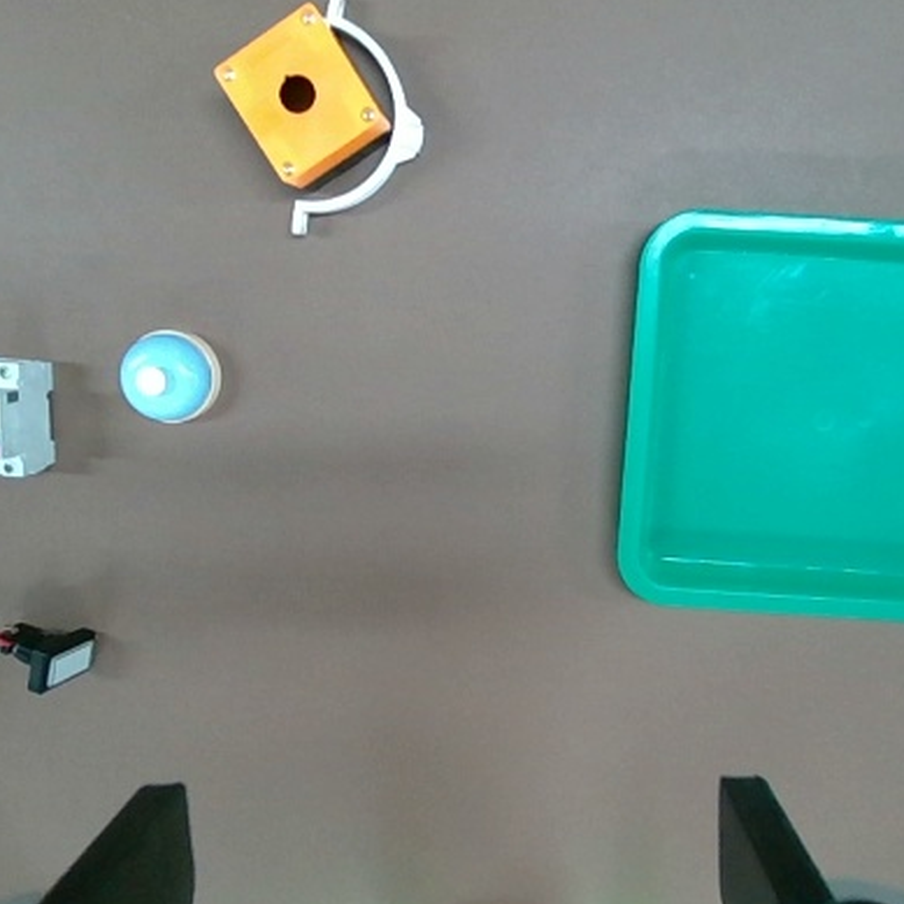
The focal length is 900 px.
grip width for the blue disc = 6 cm
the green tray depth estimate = 61 cm
